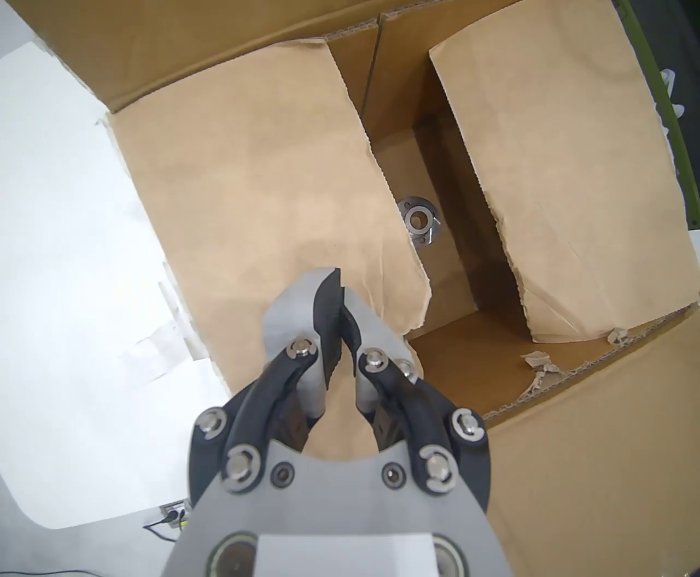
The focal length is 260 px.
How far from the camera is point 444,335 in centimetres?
27.7

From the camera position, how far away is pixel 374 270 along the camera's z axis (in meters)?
0.132

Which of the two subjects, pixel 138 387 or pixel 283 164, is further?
pixel 138 387

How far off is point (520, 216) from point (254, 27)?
18.9 centimetres

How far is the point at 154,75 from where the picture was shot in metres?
0.120

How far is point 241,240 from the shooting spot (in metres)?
0.126

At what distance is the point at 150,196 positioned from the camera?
0.124 metres

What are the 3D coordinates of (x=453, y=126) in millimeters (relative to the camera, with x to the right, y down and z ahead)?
(125, -184, 284)

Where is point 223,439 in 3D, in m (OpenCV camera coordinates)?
(-0.031, 0.039, 0.067)

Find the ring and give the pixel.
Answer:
[420, 221]

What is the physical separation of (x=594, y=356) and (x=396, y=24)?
234 mm

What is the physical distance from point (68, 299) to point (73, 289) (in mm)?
13

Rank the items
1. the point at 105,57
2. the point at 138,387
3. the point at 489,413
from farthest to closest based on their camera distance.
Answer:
the point at 138,387, the point at 489,413, the point at 105,57

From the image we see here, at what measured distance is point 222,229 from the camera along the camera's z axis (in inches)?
4.95

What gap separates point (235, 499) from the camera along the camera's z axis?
54mm

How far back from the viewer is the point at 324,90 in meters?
0.126

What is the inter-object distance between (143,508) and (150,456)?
7.7 centimetres

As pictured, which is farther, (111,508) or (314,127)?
(111,508)
